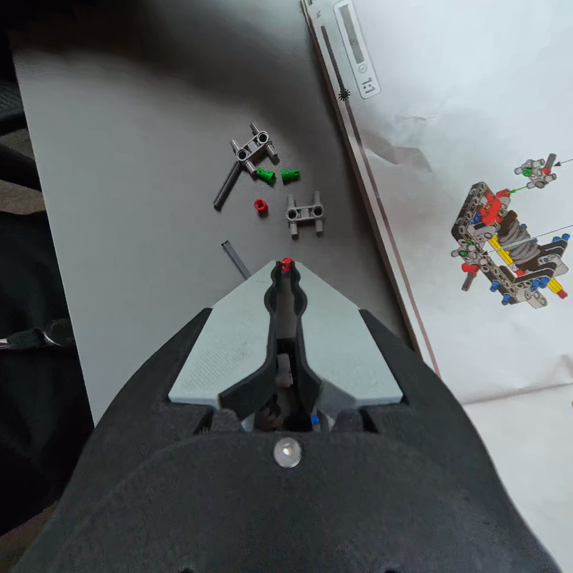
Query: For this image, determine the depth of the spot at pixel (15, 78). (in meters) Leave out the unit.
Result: 0.182
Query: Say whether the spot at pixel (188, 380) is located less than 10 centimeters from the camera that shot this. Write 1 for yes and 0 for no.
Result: 1
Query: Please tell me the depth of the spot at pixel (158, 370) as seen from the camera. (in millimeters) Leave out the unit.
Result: 71
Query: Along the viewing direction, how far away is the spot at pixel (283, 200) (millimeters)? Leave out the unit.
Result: 156
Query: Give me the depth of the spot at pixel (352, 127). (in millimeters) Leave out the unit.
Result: 142
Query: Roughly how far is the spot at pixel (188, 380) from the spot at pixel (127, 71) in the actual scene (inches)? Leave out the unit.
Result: 8.1
